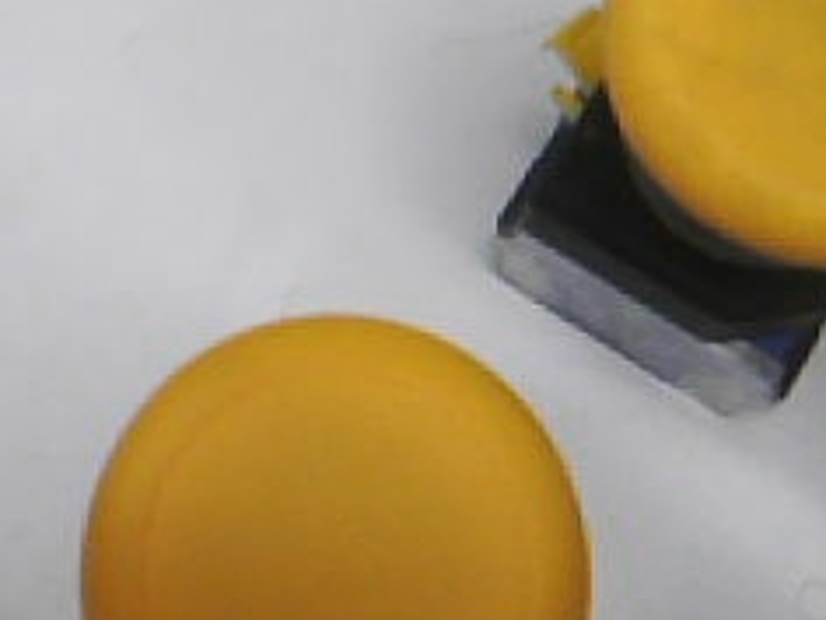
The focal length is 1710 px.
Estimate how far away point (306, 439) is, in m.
0.130
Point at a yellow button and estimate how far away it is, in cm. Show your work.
Location: (334, 551)
Endpoints: (85, 581), (586, 581)
Size in pixels = 586 - 85 = 501 px
Real size: about 3.7 cm
Distance from the camera = focal length * real size / size in pixels = 1710 * 3.7 / 501 = 12.6 cm
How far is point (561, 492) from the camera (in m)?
0.131
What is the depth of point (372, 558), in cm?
12.7
